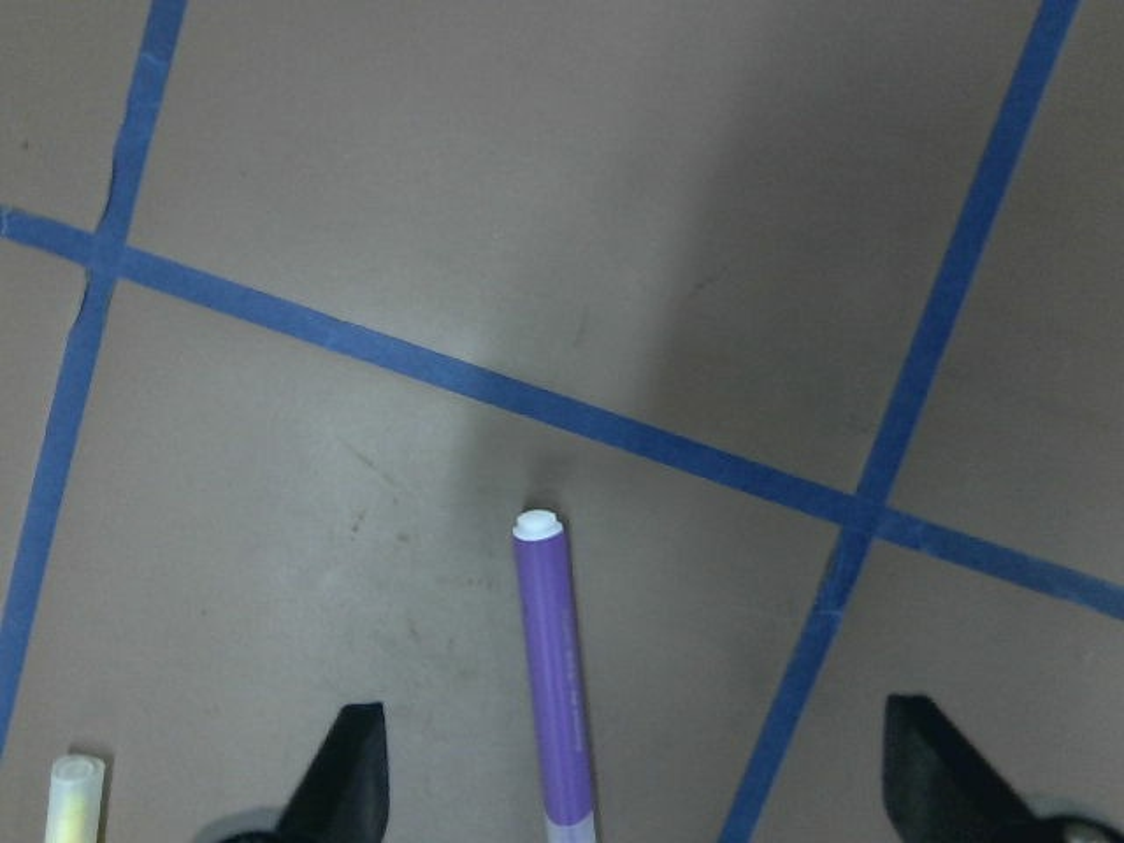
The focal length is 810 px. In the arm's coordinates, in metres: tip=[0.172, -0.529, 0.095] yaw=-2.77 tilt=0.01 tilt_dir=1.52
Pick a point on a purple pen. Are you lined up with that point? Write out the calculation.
Purple pen: at (540, 536)
Spot straight below the gripper: (610, 570)
Gap right in the image ≈ -0.021 m
Gap up in the image ≈ 0.015 m
Image right, in the arm's axes = (cos(yaw), sin(yaw)) = (cos(-2.77), sin(-2.77)) = (-0.932, -0.363)
Image up, in the arm's axes = (-sin(yaw), cos(yaw)) = (0.363, -0.932)
Move = gap right * image right + gap up * image up = -0.021 * (-0.932, -0.363) + 0.015 * (0.363, -0.932) = (0.025, -0.006) m
Goal = tip + move = (0.172, -0.529) + (0.025, -0.006) = (0.197, -0.535) m
Length of the move = sqrt(0.025^2 + (-0.006)^2) = 0.026 m
Lined up (within 0.02 m)? 0.026 >= 0.02, so no
